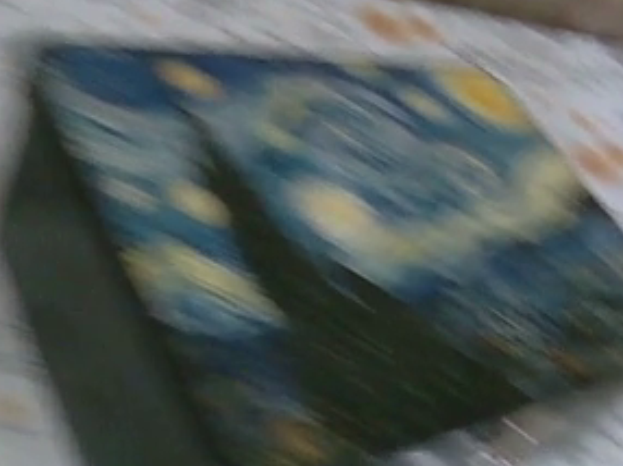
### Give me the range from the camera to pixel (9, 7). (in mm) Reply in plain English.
Relative to the camera, pixel (9, 7) sits at a depth of 440 millimeters.

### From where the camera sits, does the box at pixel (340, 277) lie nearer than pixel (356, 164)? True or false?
True

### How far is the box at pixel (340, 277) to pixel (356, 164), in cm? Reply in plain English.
The box at pixel (340, 277) and pixel (356, 164) are 6.3 centimeters apart.

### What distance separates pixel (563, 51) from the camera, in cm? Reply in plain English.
The range from the camera to pixel (563, 51) is 73.7 centimeters.

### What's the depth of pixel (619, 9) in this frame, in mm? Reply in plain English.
The distance between the lens and pixel (619, 9) is 799 millimeters.

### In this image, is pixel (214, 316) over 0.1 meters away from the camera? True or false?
True

